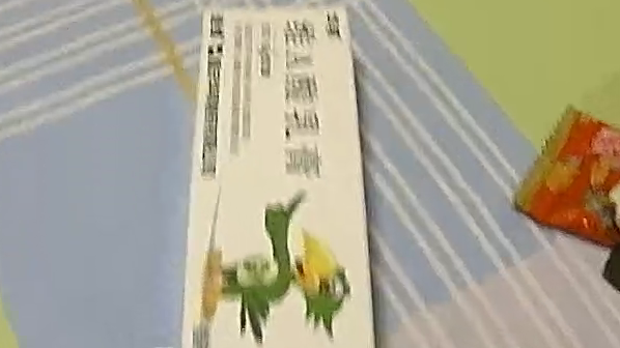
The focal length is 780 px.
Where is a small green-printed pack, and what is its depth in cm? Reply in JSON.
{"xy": [280, 335], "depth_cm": 14.8}
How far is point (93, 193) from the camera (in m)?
0.204
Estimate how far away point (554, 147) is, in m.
0.203
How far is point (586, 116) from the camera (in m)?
0.205
